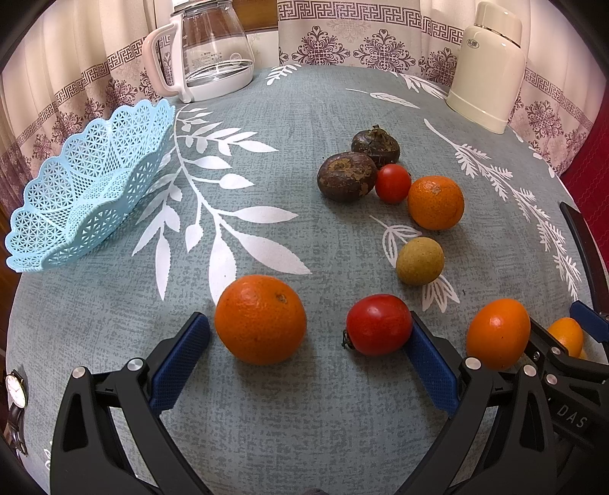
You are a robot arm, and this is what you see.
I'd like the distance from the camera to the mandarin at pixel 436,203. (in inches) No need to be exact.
Estimated at 5in.
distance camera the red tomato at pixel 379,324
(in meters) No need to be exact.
About 0.09m.
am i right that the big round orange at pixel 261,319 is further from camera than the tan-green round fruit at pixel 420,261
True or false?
False.
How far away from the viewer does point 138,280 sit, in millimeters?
The depth is 124mm.
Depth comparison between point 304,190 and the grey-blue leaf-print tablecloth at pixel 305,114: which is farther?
My answer is the grey-blue leaf-print tablecloth at pixel 305,114.
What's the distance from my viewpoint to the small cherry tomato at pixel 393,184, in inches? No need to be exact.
I'd say 6in.
